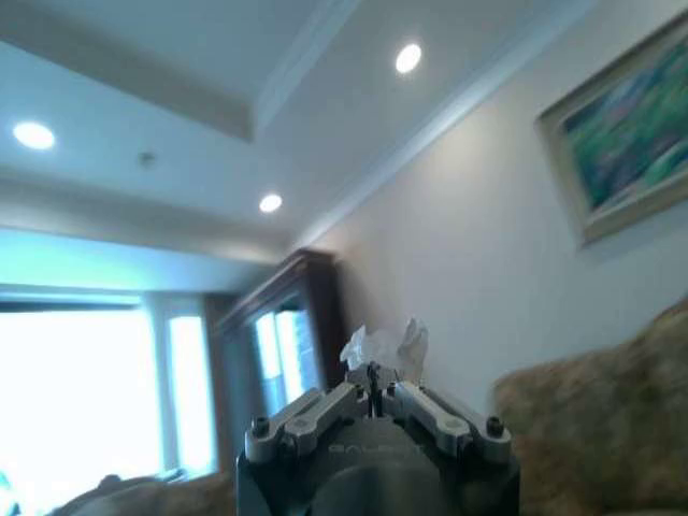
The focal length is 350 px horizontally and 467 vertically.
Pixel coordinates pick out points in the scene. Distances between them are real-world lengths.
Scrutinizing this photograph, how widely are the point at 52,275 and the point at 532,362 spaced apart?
3.52m

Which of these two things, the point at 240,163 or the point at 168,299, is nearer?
the point at 240,163

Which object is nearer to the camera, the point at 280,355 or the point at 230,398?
the point at 280,355

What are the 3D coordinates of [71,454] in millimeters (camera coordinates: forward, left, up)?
(2898, 2297, -1183)

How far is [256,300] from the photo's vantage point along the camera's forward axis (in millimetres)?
3219

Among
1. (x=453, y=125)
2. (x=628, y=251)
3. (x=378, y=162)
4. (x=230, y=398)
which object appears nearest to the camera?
(x=628, y=251)

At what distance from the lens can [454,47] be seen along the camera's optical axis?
2248 millimetres

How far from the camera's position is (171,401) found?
11.325 ft

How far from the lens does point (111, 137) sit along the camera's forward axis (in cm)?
215.2

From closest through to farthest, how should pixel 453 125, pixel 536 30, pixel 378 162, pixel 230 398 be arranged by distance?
pixel 536 30 < pixel 453 125 < pixel 378 162 < pixel 230 398

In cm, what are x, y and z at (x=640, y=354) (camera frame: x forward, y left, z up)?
(153.4, -130.1, -29.6)

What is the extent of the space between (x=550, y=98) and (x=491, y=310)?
1.02 m

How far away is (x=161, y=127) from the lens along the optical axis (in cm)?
218.4

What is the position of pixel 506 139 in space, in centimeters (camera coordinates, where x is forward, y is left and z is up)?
(223.1, -102.7, 60.6)

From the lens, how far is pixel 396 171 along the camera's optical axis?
282.0 centimetres

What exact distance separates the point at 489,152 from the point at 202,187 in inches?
83.86

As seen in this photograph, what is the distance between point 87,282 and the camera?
9.726ft

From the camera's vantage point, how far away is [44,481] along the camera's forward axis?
275.0 centimetres

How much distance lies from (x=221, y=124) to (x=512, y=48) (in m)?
1.93

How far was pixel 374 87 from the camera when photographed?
2.36 m

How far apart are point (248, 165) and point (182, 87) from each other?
638 mm

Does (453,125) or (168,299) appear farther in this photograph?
(168,299)

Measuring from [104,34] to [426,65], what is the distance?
185.9 cm
